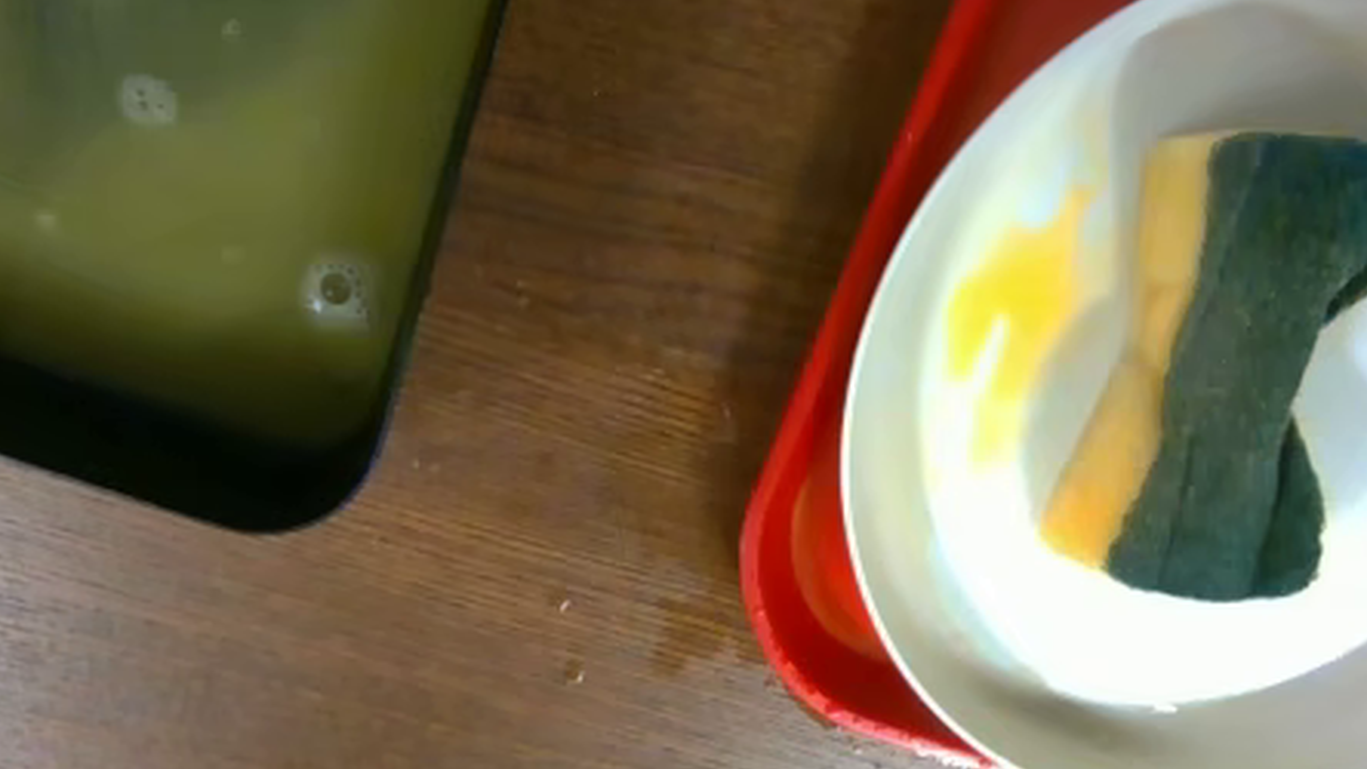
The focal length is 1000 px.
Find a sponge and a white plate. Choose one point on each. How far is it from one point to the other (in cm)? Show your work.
Sponge: at (1288, 216), depth: about 18.9 cm
White plate: at (1165, 705), depth: about 25.2 cm
Gap across the image: about 10.5 cm
Depth gap = 25.2 - 18.9 = 6.3 cm
Total distance = sqrt(gap across the image^2 + depth gap^2) = sqrt(10.5^2 + 6.3^2) = 12.2 cm
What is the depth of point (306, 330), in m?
0.222
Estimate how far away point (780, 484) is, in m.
0.221
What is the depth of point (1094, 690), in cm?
25.1
